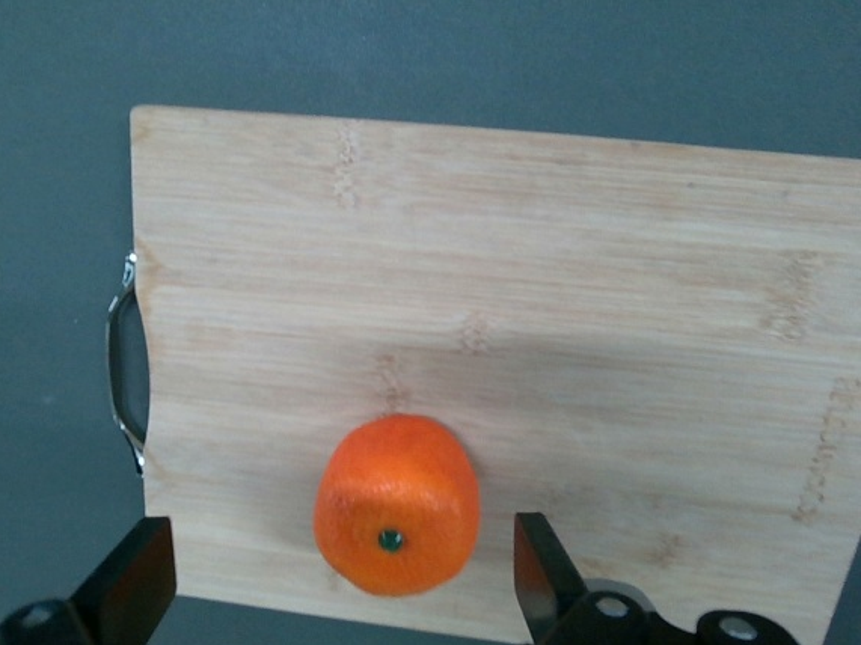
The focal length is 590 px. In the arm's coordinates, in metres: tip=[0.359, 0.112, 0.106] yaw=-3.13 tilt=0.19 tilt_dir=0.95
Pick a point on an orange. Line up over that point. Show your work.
Orange: at (397, 504)
Spot straight below the gripper: (377, 443)
Gap right in the picture ≈ 0.009 m
Gap up in the picture ≈ -0.015 m
Picture right, in the arm's axes = (cos(yaw), sin(yaw)) = (cos(-3.13), sin(-3.13)) = (-1.000, -0.012)
Picture up, in the arm's axes = (-sin(yaw), cos(yaw)) = (0.012, -1.000)
Move = gap right × picture right + gap up × picture up = 0.009 × (-1.000, -0.012) + (-0.015) × (0.012, -1.000) = (-0.009, 0.015) m
New position = tip + move = (0.359, 0.112) + (-0.009, 0.015) = (0.350, 0.127) m
Length of the move = √((-0.009)² + 0.015²) = 0.017 m
Lined up to begin with (within 0.02 m)? 0.017 < 0.02, so yes
